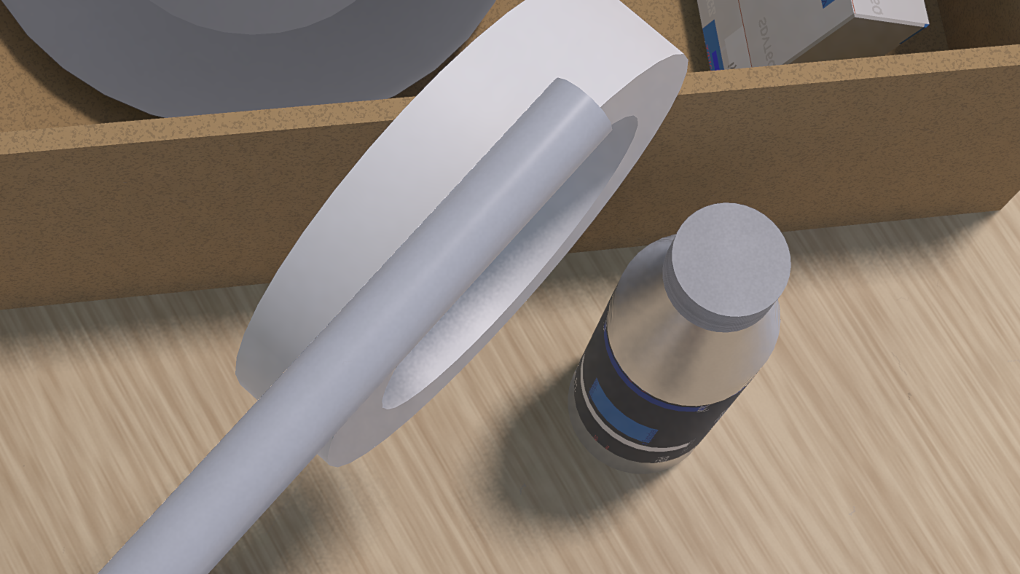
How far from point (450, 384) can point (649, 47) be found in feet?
0.843

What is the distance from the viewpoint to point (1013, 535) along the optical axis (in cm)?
58.7

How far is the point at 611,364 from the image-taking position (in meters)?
0.512

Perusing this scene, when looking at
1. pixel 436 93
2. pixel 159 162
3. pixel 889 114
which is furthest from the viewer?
pixel 889 114

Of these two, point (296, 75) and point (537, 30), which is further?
point (296, 75)

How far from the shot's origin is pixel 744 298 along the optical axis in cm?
45.6

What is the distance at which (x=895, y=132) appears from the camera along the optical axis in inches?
21.28

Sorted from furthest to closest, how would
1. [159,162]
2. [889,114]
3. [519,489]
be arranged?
[519,489]
[889,114]
[159,162]

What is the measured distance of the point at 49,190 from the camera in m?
0.492

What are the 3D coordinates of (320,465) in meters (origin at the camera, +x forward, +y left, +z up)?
(0.571, 0.059, -0.055)

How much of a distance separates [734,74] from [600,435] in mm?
125

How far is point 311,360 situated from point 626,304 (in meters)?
0.207

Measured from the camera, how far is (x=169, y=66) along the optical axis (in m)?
0.593

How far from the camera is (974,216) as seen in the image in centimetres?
62.2

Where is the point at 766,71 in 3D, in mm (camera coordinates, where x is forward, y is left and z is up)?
(496, -69, 58)

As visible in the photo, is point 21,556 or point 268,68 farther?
point 268,68

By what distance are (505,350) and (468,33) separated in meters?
0.104

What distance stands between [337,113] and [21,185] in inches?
3.38

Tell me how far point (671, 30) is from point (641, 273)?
0.544 ft

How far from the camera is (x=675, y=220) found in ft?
1.924

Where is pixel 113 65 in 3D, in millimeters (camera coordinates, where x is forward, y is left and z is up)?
(588, 126, 70)

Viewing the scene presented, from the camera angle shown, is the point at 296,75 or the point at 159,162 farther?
the point at 296,75

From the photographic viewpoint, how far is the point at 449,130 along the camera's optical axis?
0.317 m
